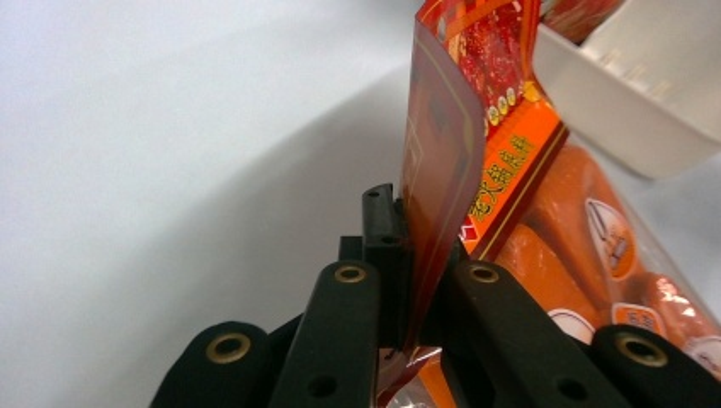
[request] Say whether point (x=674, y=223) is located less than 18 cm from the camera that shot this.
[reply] No.
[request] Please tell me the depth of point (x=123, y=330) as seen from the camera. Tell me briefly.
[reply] 13.7 cm or so.
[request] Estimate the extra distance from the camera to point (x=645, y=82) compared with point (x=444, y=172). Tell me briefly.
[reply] Point (x=645, y=82) is farther by 25.8 cm.
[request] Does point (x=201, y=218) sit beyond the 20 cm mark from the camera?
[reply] No.
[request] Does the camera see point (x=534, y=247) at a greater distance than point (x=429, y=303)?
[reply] Yes.
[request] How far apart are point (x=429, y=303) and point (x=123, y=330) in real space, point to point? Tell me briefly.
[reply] Somewhere around 12.1 cm.
